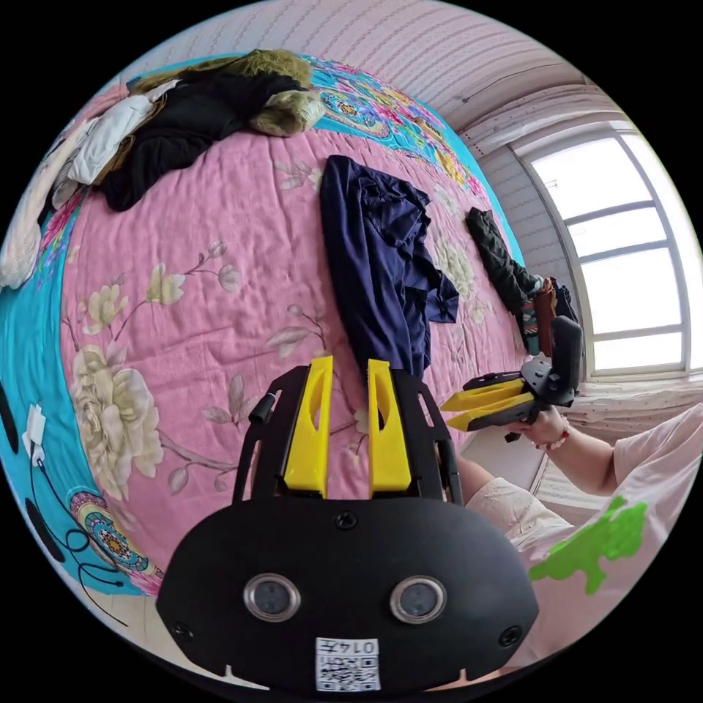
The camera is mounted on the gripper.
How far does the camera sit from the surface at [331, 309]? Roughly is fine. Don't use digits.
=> thirty centimetres
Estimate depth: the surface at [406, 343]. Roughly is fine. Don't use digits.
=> thirty-two centimetres
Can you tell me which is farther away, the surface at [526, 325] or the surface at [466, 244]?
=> the surface at [526, 325]
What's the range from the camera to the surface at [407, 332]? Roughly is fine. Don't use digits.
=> thirty-three centimetres
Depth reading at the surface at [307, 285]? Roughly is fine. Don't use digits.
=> twenty-nine centimetres
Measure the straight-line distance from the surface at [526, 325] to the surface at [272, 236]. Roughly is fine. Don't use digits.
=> one hundred six centimetres
